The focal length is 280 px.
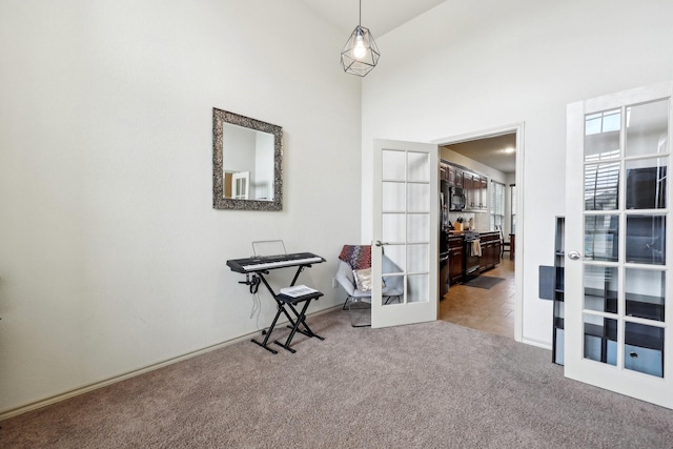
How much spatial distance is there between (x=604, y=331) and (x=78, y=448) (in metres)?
3.35

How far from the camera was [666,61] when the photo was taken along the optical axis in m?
2.08

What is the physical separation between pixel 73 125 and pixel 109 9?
35.4 inches

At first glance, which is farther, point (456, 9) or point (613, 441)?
point (456, 9)

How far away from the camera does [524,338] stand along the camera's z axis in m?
2.72

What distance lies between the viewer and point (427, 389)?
1.99 meters

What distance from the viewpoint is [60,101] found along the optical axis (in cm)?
188

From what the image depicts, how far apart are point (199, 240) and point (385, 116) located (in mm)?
2806

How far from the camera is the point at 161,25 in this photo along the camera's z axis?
2.28 m

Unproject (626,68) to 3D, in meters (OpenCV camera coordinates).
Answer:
(2.27, -1.22, 2.22)

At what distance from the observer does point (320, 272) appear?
3572 millimetres

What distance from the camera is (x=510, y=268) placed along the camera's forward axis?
6.89 meters

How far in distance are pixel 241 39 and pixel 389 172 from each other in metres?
2.10

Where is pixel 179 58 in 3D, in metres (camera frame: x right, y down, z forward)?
(-1.33, -1.40, 2.39)

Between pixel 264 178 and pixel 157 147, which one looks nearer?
pixel 157 147

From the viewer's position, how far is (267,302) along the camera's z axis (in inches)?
119

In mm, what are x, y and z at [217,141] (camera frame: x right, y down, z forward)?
(-1088, -758, 2586)

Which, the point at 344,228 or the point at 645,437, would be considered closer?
the point at 645,437

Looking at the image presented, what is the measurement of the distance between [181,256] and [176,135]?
102cm

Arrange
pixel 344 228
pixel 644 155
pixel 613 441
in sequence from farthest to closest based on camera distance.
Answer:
1. pixel 344 228
2. pixel 644 155
3. pixel 613 441

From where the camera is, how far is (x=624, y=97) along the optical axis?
1929 mm

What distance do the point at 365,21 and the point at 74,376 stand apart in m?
4.56

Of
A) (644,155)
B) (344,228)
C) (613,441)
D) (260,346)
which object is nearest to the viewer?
(613,441)
